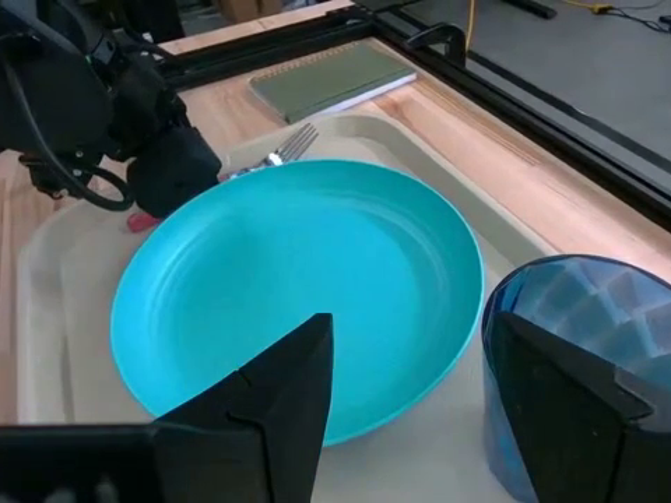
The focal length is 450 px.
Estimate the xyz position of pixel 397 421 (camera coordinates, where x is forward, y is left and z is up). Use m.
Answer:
(0.272, -0.038, -0.102)

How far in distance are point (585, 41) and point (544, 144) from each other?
2675 millimetres

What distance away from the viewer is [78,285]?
0.383 metres

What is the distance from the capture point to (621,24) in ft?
8.623

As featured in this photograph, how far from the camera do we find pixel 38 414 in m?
0.292

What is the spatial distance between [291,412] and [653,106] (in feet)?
8.360

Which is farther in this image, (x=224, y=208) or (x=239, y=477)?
(x=224, y=208)

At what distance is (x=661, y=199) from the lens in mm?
357

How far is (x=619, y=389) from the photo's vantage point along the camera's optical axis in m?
0.064

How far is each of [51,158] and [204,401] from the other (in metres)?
0.265

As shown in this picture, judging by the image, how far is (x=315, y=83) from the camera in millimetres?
575

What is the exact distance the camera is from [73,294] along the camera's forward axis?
1.240ft

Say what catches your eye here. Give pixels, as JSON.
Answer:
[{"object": "cup", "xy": [604, 351]}]

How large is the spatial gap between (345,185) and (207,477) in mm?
364

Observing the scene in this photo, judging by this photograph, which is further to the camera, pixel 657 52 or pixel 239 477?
pixel 657 52

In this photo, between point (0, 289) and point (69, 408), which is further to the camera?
point (0, 289)

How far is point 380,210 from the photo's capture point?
384 mm

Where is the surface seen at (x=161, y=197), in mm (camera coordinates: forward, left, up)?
(331, 121, 38)
